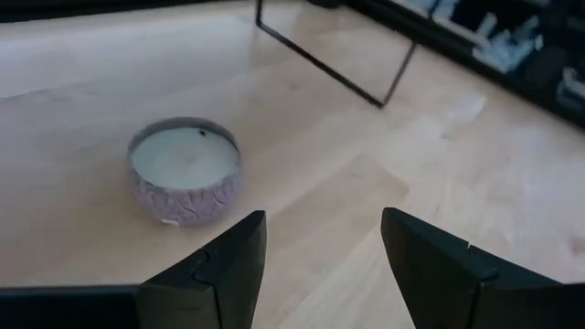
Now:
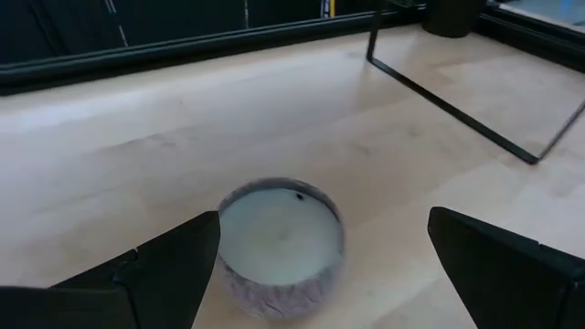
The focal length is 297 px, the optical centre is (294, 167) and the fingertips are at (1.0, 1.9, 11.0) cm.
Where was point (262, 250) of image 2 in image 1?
[174, 170]
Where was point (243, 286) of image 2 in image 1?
[162, 194]
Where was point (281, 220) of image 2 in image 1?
[188, 150]
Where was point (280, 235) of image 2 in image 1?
[187, 160]
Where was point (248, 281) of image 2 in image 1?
[166, 188]
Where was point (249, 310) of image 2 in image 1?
[169, 217]
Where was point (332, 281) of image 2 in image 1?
[234, 190]
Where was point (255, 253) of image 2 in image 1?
[168, 173]
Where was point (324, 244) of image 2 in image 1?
[224, 163]
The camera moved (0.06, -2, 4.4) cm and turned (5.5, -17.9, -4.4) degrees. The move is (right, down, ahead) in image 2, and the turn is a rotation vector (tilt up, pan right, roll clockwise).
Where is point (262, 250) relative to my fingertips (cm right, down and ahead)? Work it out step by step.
Same point in image 1: (174, 170)
Lens distortion: small
With the camera's turn undone = (174, 170) rotated by (-5.5, 17.9, 4.4) degrees = (271, 192)
Parallax in y = 192 − 250 = -58 px
Pixels from centre = 192 − 167 = 25 px
Depth = (focal length × move down − pixels from centre × move ahead) ÷ parallax = (297 × (-2) − 25 × 4.4) ÷ (-58) = (-594 − 110) ÷ (-58) = -704 ÷ (-58) = 12.1 cm
Right of the camera = (x − centre x) × depth ÷ focal length = (262 − 294) × 12.1 ÷ 297 = -1.3 cm
Down from the camera = (y − centre y) × depth ÷ focal length = (250 − 167) × 12.1 ÷ 297 = 3.4 cm
From the fingertips = (right, down, depth) − fingertips = (-1.3, 3.4, 12.1) − (1.0, 1.9, 11.0) = (-2.3, 1.5, 1.1) cm
Between the fingers? maybe
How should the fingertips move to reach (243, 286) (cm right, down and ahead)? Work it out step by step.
Same point in image 1: (162, 194)
Lens distortion: small
With the camera's turn undone = (162, 194) rotated by (-5.5, 17.9, 4.4) degrees = (259, 214)
Parallax in y = 214 − 286 = -72 px
Pixels from centre = 214 − 167 = 47 px
Depth = (focal length × move down − pixels from centre × move ahead) ÷ parallax = (297 × (-2) − 47 × 4.4) ÷ (-72) = (-594 − 206.8) ÷ (-72) = -800.8 ÷ (-72) = 11.1 cm
Right of the camera = (x − centre x) × depth ÷ focal length = (243 − 294) × 11.1 ÷ 297 = -1.9 cm
Down from the camera = (y − centre y) × depth ÷ focal length = (286 − 167) × 11.1 ÷ 297 = 4.4 cm
From the fingertips = (right, down, depth) − fingertips = (-1.9, 4.4, 11.1) − (1.0, 1.9, 11.0) = (-2.9, 2.5, 0.1) cm
Between the fingers? no
